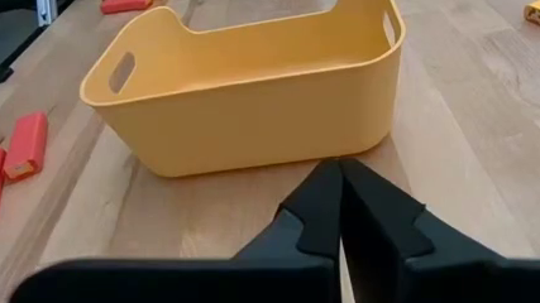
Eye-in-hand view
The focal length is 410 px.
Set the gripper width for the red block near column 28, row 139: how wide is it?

about 0.028 metres

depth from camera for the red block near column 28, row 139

about 0.334 metres

